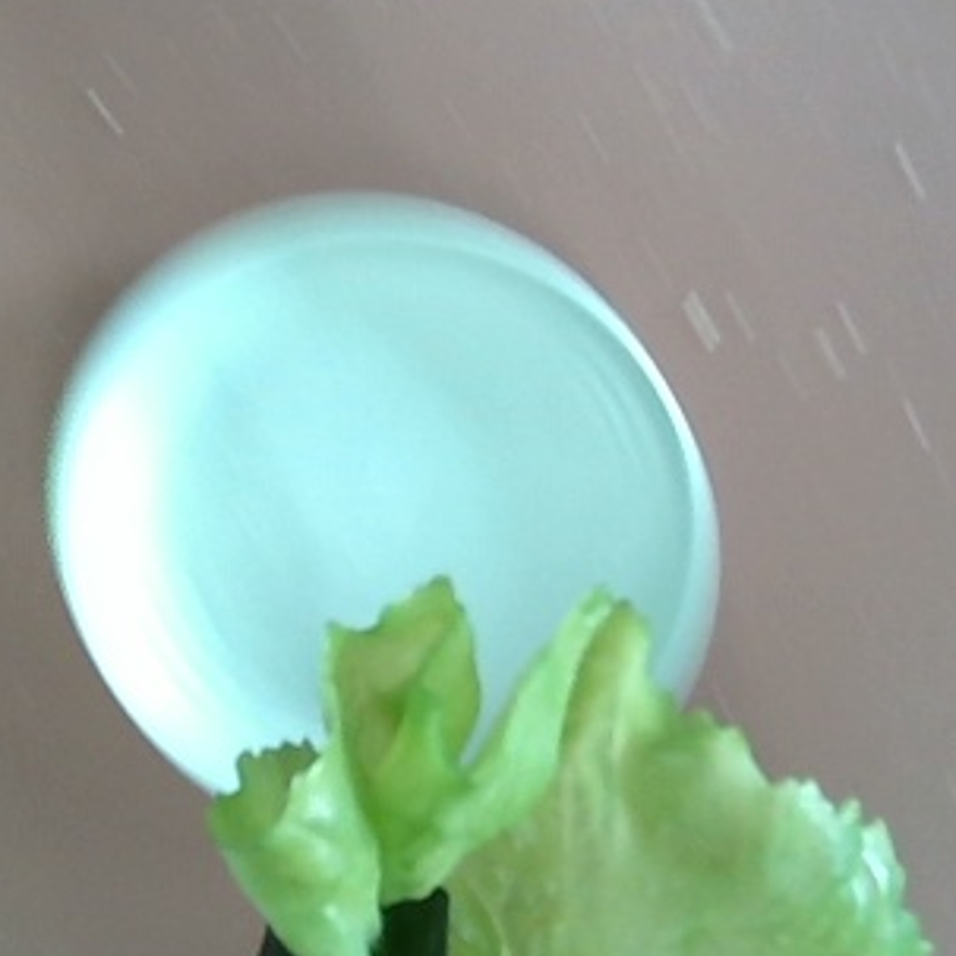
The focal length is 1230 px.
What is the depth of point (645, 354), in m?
0.368
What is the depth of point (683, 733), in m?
0.148
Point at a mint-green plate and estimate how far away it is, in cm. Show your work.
Position in the image: (361, 399)
Opposite edges: (51, 537), (678, 407)
Span in the image = √((678 − 51)² + (537 − 407)²) = 640 px
Physical span ≈ 19.4 cm
Depth = focal length × physical span ÷ span in the image = 1230 × 19.4 ÷ 640 = 37.3 cm
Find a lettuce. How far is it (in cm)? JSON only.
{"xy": [654, 897], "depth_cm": 14.8}
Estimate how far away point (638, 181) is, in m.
0.354
